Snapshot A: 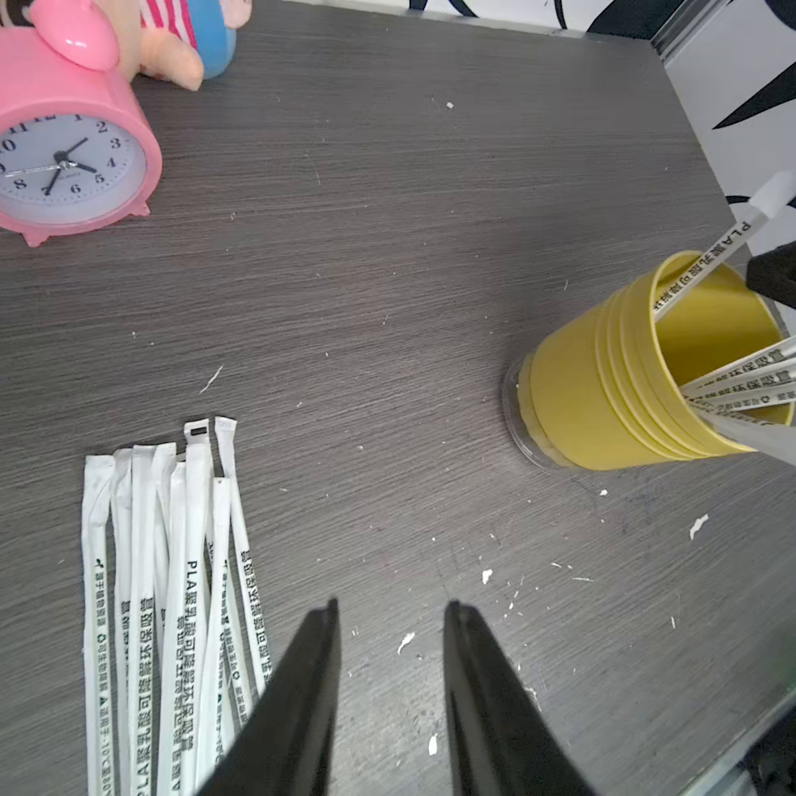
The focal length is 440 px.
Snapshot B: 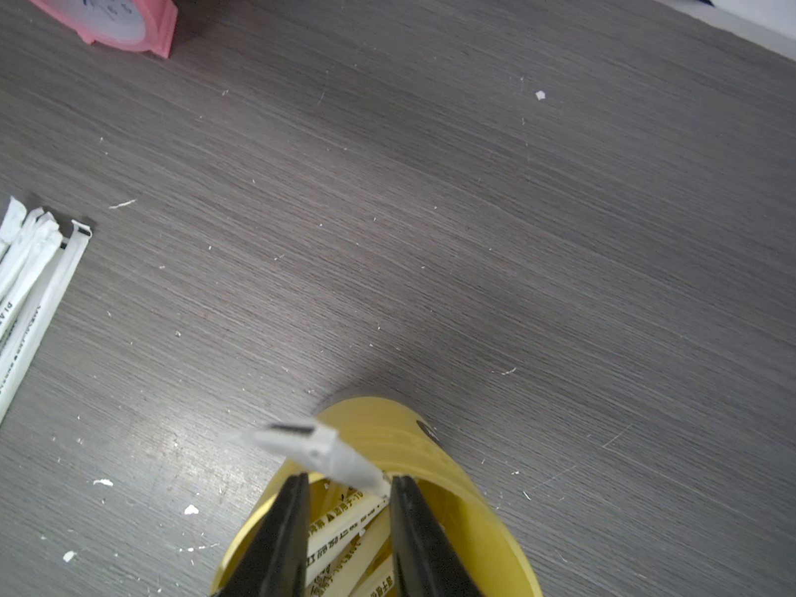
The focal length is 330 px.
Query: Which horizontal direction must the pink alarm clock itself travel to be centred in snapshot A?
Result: right
